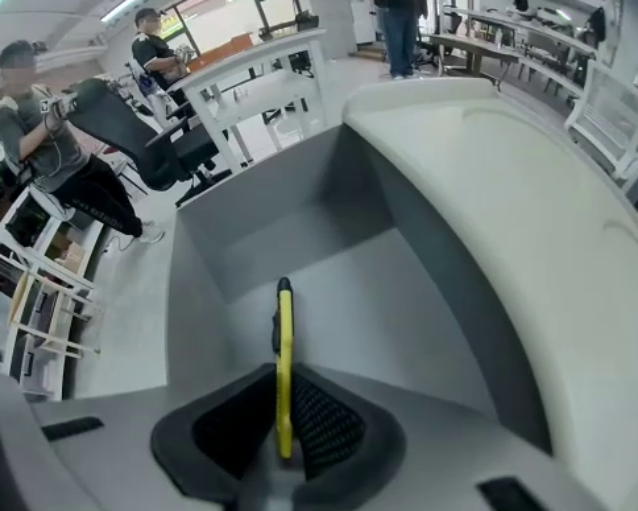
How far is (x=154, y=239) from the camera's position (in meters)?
1.23

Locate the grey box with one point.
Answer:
[384,285]

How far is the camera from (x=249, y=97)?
75.6cm

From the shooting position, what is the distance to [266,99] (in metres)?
0.70

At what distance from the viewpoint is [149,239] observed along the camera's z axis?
120.7 cm

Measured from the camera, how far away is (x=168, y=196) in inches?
61.64

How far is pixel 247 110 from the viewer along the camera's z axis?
69.6cm

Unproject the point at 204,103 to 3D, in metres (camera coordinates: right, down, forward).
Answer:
(-0.420, -0.609, 0.591)

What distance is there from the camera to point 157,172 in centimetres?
85.4

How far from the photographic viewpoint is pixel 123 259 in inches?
48.97

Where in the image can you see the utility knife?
[282,355]
